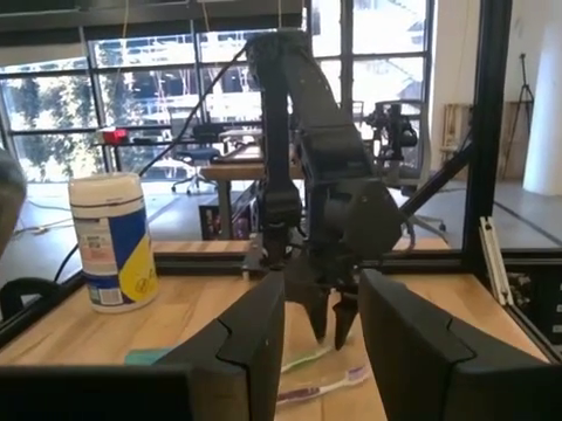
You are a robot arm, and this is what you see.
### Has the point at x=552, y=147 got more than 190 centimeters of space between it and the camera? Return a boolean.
True

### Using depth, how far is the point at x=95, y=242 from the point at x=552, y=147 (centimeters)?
450.2 centimeters.

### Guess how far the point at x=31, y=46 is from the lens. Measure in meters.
4.536 meters.

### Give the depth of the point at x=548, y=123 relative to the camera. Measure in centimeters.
379.2 centimeters.

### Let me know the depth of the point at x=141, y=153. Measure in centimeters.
457.9 centimeters.

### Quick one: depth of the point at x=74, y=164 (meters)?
4.825 meters.

